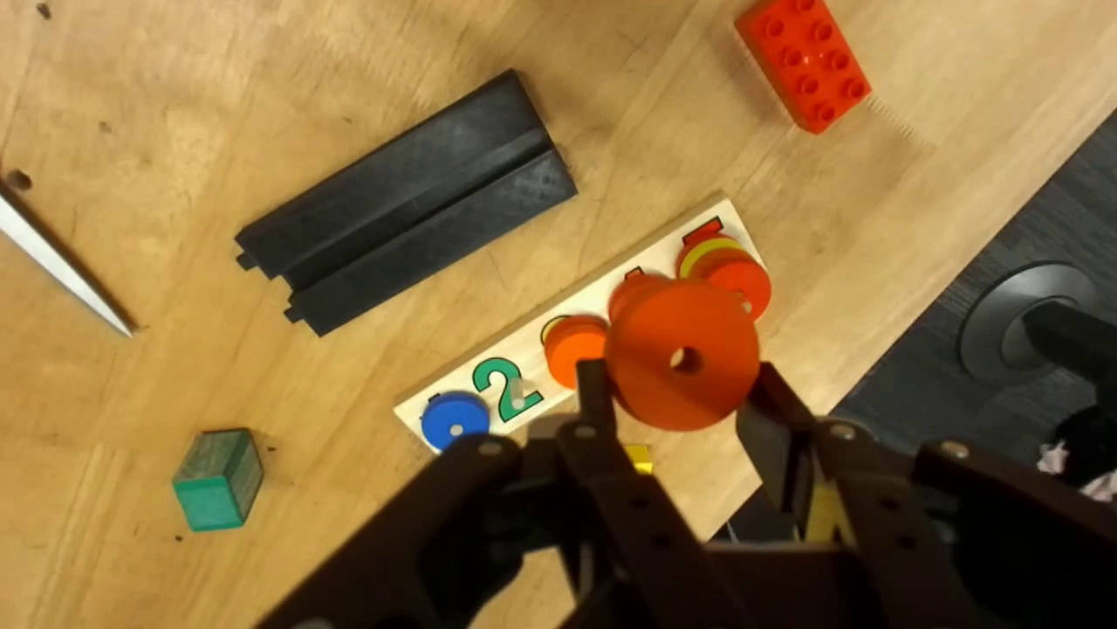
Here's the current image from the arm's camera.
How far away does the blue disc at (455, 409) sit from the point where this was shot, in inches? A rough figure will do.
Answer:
Depth: 14 inches.
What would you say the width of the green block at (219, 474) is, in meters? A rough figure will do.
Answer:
Maybe 0.05 meters.
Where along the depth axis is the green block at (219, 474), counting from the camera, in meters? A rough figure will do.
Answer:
Approximately 0.32 meters.
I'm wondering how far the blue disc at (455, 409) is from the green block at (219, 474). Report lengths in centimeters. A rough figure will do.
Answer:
Around 12 centimeters, point to point.
